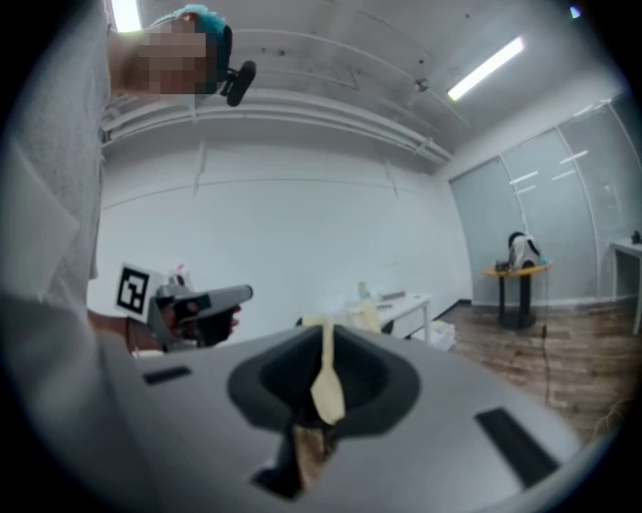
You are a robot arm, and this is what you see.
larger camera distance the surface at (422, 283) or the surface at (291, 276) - The surface at (422, 283).
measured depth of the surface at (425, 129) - 2.00 m.
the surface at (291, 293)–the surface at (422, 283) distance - 1.84 m.
